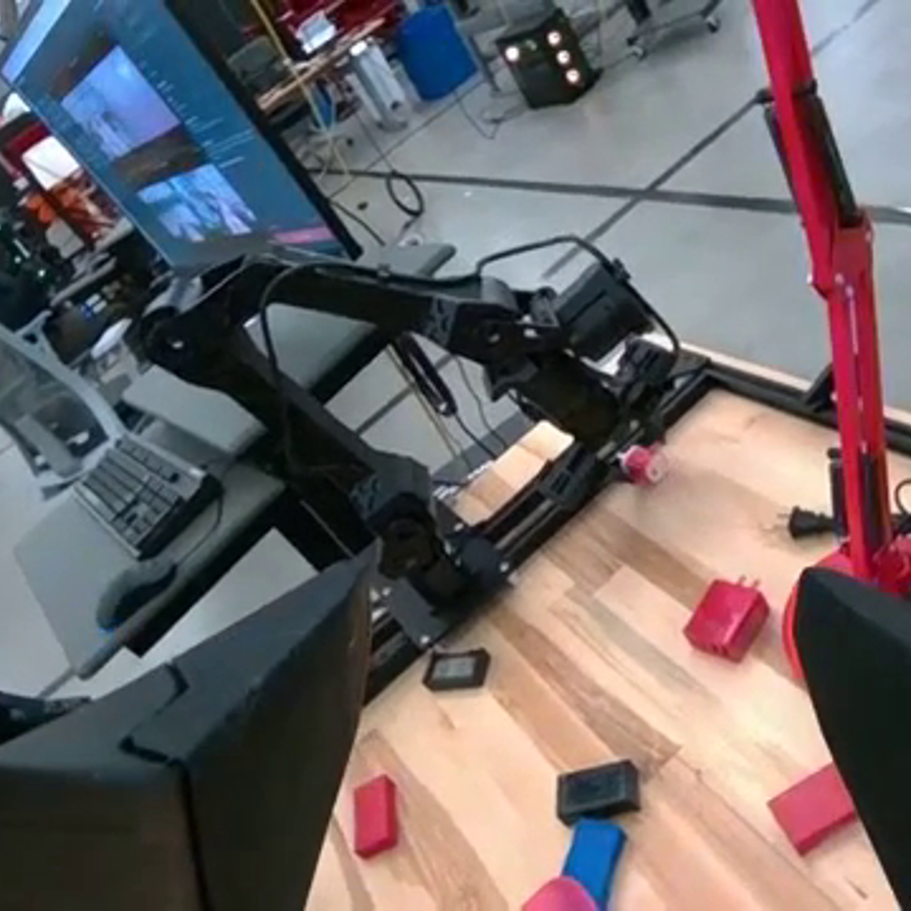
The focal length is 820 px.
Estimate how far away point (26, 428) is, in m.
2.97
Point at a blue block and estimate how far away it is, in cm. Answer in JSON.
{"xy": [601, 838], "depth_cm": 58.5}
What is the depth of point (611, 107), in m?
4.77
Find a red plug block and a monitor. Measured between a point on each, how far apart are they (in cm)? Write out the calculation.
Red plug block: pixel (730, 616), depth ~ 65.6 cm
Monitor: pixel (117, 74), depth ~ 102.0 cm
Difference in the image plane ~ 90.3 cm
Depth difference = 102.0 - 65.6 = 36.4 cm
Straight-line distance = sqrt(difference in the image plane**2 + depth difference**2) = sqrt(90.3**2 + 36.4**2) = 97.4 cm
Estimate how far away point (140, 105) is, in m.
1.05
